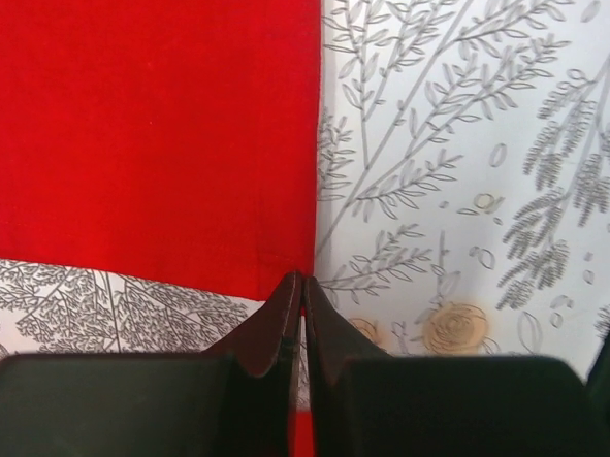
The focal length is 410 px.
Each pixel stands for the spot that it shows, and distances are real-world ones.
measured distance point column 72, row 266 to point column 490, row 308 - 17 cm.
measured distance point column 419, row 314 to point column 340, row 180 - 7 cm.
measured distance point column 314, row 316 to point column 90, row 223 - 10 cm.
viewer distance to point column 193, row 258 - 16 cm.
